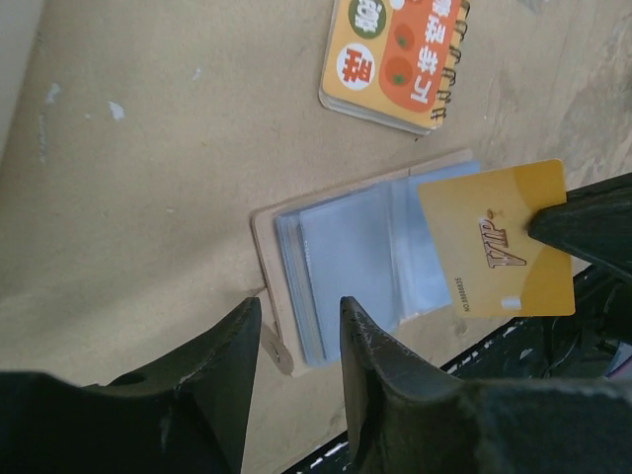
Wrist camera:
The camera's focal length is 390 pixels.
the orange-gold credit card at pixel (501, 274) offset from fingertips along pointing direction (m) = 0.024
the orange-gold credit card sideways correction (m; use signs: + is right) = 0.090
